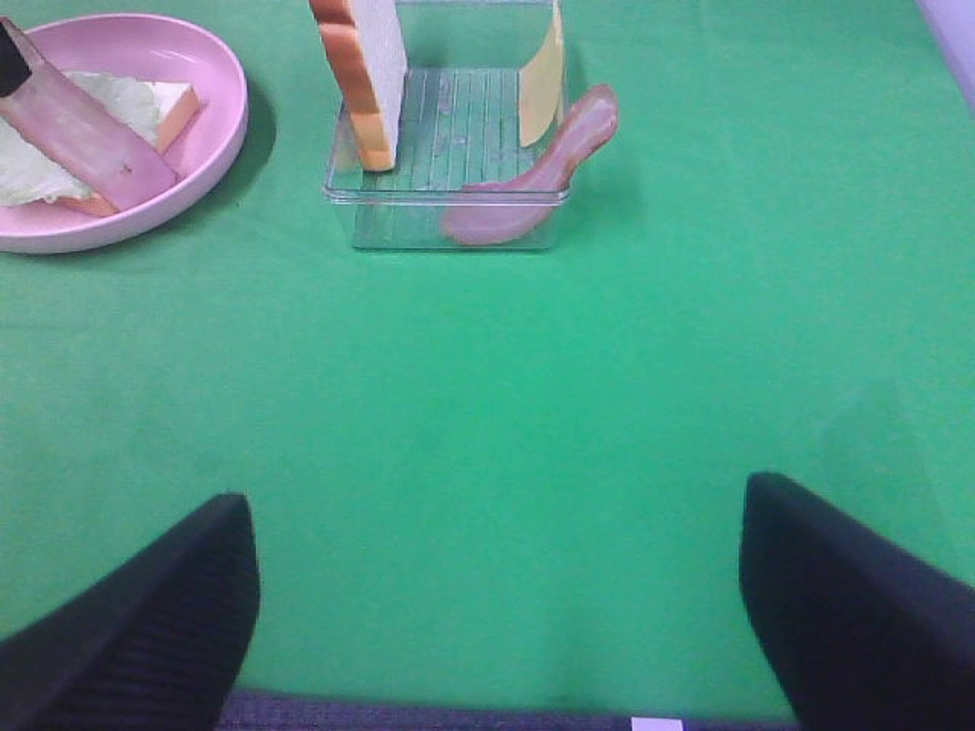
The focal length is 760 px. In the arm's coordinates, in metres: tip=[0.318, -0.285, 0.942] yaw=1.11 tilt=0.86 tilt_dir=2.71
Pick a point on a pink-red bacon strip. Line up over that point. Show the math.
Pink-red bacon strip: pixel (66, 122)
Going straight down, the gripper lands at: (487, 670)
Offset right in the image ≈ -0.223 m
Offset up in the image ≈ 0.268 m
Image right, in the arm's axes = (cos(yaw), sin(yaw)) = (cos(1.11), sin(1.11)) = (0.445, 0.896)
Image up, in the arm's axes = (-sin(yaw), cos(yaw)) = (-0.896, 0.445)
Move = offset right × image right + offset up × image up = -0.223 × (0.445, 0.896) + 0.268 × (-0.896, 0.445) = (-0.339, -0.081) m
Goal = tip + move = (0.318, -0.285) + (-0.339, -0.081) = (-0.021, -0.366) m
Length of the move = √((-0.339)² + (-0.081)²) = 0.349 m
Lined up to begin with (within 0.02 m)? 0.349 ≥ 0.02, so no
